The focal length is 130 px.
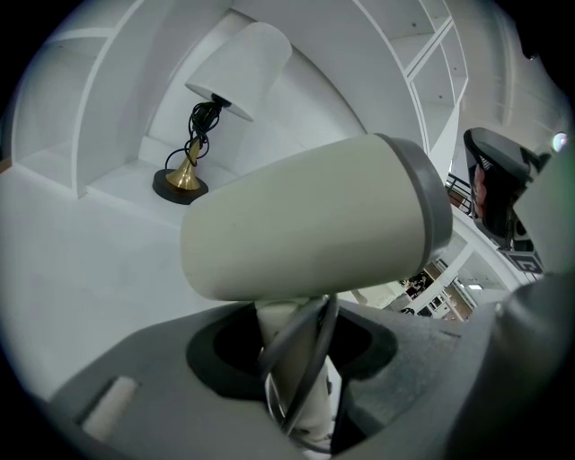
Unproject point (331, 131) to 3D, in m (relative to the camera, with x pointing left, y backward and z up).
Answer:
(-0.152, -0.399, 0.356)

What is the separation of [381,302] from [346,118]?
44.42 inches

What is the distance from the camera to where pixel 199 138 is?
208mm

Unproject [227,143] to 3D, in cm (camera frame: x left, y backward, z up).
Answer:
(17.0, -32.3, 25.3)

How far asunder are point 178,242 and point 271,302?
20.2cm

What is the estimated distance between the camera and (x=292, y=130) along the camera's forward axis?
36.2cm

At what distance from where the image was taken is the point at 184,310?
12.5cm

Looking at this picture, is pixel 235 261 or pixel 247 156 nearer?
pixel 235 261

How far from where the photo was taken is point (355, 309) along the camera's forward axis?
2.50 inches

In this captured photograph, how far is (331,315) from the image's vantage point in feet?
0.206

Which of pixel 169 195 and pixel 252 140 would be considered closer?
pixel 169 195

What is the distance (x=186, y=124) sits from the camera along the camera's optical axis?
0.246m

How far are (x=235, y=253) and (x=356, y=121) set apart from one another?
2.011 ft

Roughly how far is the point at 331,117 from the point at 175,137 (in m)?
0.483

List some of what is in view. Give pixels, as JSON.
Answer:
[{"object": "cord", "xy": [205, 116]}]

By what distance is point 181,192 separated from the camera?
0.230 metres

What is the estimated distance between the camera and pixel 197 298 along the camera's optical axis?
0.145m
